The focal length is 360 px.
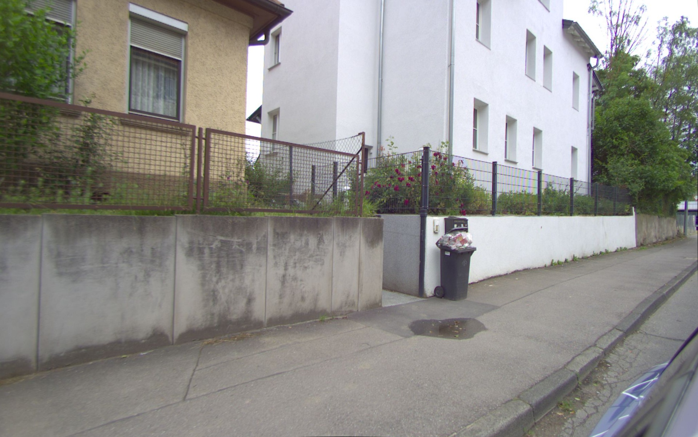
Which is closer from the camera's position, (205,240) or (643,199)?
(205,240)

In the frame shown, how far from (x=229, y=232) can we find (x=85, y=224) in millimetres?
1259

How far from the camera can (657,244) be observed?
1712 centimetres

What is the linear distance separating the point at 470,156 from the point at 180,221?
7.79m

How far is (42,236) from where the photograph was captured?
2849 millimetres

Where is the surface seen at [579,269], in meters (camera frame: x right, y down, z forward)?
(5.84, 1.32, 8.96)

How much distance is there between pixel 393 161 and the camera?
833 cm

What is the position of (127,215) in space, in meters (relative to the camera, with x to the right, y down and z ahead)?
(-1.93, 0.01, 3.22)

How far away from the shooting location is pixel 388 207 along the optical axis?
8231mm

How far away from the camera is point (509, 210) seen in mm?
9419

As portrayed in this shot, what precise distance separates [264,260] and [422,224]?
3186mm

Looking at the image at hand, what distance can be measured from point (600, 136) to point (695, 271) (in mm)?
12107

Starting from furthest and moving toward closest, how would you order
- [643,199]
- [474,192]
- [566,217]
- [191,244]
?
[643,199]
[566,217]
[474,192]
[191,244]

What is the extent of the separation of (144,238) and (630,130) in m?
21.6

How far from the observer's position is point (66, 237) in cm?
294

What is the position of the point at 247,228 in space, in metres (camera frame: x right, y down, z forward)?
(-1.07, 0.15, 4.00)

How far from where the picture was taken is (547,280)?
7.35m

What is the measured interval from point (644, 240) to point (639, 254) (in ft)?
17.8

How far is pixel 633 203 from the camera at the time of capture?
15.8 m

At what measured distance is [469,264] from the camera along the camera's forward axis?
19.7 ft

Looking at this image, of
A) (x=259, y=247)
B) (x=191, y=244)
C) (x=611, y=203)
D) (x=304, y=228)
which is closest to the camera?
(x=191, y=244)

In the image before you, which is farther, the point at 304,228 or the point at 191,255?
the point at 304,228

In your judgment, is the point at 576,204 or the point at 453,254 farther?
the point at 576,204
